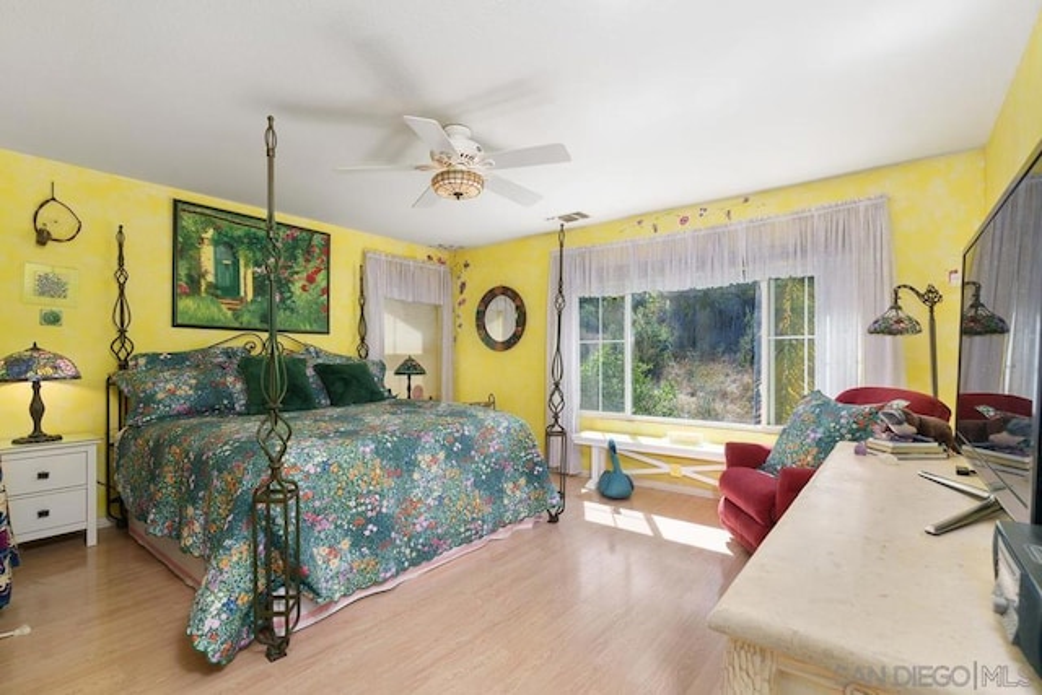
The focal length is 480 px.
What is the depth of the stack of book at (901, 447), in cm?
175.8
